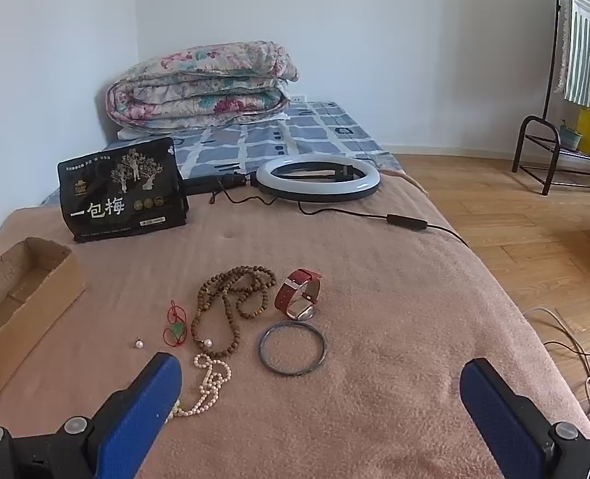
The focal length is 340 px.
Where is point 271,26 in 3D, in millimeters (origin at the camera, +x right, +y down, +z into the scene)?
(-135, -1063, 1435)

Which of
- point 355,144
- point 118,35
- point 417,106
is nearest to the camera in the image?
point 355,144

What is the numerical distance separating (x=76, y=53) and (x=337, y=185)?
1.078 meters

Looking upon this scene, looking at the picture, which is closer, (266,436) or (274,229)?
(266,436)

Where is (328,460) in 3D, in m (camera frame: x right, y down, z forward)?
(0.025, 0.182, 0.234)

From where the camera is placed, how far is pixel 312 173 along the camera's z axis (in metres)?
0.735

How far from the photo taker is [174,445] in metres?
0.244

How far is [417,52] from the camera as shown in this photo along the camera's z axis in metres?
1.538

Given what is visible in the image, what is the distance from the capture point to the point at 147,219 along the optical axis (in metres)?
0.545

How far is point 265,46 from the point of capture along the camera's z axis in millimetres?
1097

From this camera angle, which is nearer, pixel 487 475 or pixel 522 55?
pixel 487 475

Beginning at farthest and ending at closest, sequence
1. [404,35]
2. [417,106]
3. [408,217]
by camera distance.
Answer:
[417,106]
[404,35]
[408,217]

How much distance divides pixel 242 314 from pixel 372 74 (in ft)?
5.343

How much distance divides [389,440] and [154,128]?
1.283 meters

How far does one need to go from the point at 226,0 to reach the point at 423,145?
1366 mm

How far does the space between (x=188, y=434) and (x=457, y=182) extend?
1617 mm

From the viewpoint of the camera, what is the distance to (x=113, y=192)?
528mm

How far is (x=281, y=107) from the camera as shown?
1.233 m

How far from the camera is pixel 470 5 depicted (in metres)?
1.365

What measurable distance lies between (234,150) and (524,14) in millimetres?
1958

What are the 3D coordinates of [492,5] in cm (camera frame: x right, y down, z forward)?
(110.7, -139.1, 134.9)

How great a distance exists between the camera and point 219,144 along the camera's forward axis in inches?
40.09
